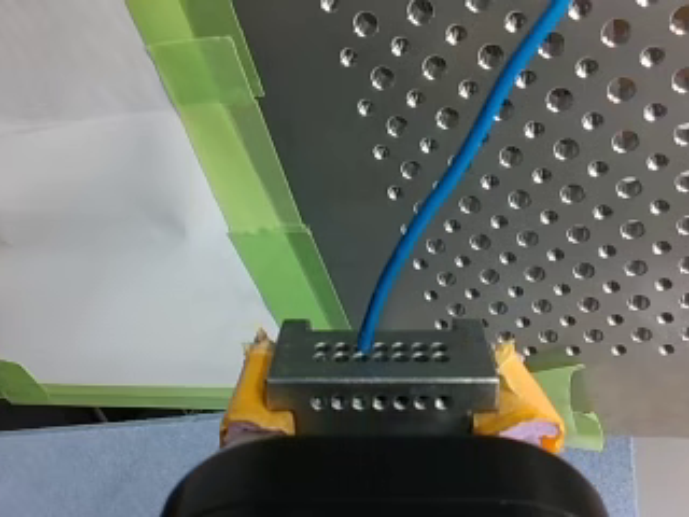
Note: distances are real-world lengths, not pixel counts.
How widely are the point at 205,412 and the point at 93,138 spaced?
22.6 centimetres

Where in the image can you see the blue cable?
[448, 184]

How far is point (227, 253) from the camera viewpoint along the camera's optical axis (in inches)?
13.22

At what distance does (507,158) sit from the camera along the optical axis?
252 millimetres

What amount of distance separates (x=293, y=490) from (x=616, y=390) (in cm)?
28.1

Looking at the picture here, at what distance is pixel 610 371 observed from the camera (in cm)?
31.2

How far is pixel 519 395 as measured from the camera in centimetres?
11.1

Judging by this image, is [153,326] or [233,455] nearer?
[233,455]

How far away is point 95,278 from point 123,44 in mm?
166

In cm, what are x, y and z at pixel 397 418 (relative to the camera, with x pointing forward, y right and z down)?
(11.0, 0.9, 2.7)

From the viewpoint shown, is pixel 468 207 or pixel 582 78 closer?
pixel 582 78

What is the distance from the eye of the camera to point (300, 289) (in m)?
0.338

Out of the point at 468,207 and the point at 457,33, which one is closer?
the point at 457,33

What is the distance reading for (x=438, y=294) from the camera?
0.310 meters

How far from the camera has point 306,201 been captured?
29.5 cm

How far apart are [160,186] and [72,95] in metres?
0.054

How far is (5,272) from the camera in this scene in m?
0.422

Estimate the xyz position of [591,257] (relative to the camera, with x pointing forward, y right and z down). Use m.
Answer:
(0.271, 0.104, 0.000)
